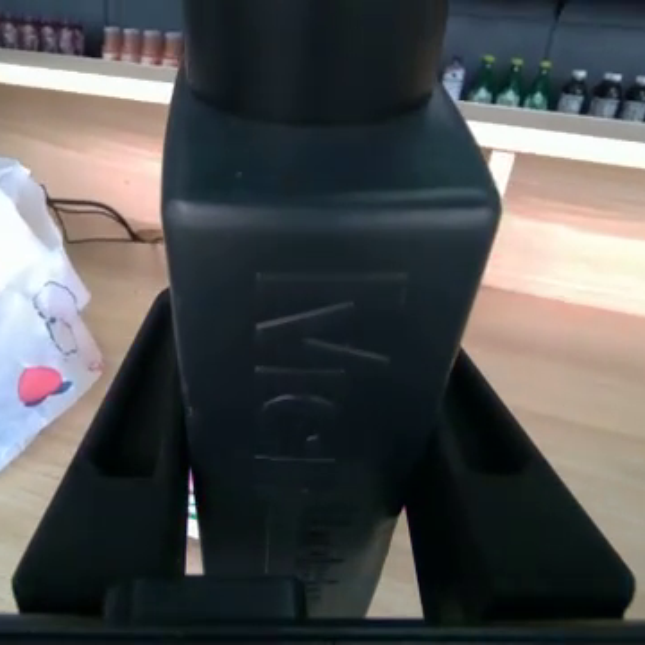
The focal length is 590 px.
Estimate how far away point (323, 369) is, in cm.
6.9
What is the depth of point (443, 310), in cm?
6.3
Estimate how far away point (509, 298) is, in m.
0.569
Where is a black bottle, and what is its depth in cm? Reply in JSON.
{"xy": [330, 217], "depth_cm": 5.5}
